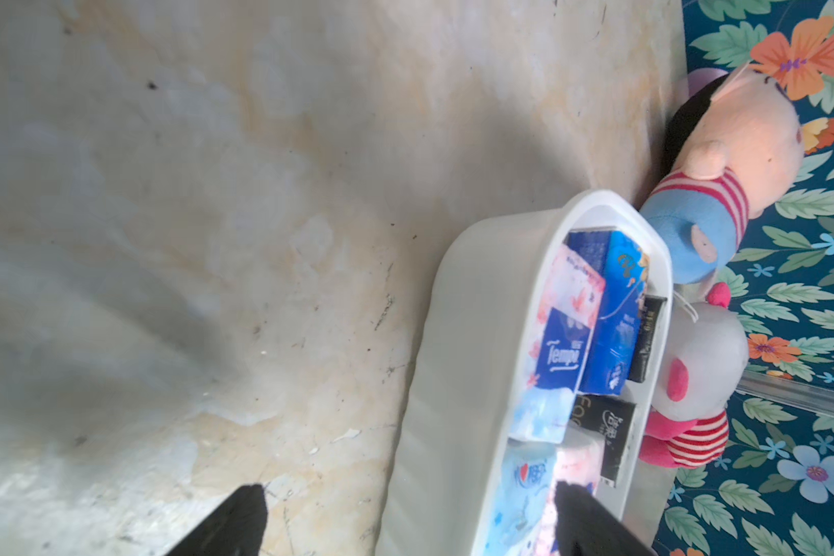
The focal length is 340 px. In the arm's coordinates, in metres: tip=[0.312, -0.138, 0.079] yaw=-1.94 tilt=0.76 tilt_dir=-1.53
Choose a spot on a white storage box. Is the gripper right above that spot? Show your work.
White storage box: pixel (495, 264)
Spot straight below the gripper: (317, 414)
Error right in the picture ~ 0.055 m
Error up in the picture ~ 0.059 m
Picture right, in the arm's axes = (cos(yaw), sin(yaw)) = (cos(-1.94), sin(-1.94)) = (-0.361, -0.933)
Picture up, in the arm's axes = (-sin(yaw), cos(yaw)) = (0.933, -0.361)
Move = error right * picture right + error up * picture up = 0.055 * (-0.361, -0.933) + 0.059 * (0.933, -0.361) = (0.035, -0.073) m
New position = tip + move = (0.312, -0.138) + (0.035, -0.073) = (0.347, -0.211) m
Distance to move = sqrt(0.035**2 + (-0.073)**2) = 0.081 m
Lined up (within 0.02 m)? 0.081 >= 0.02, so no
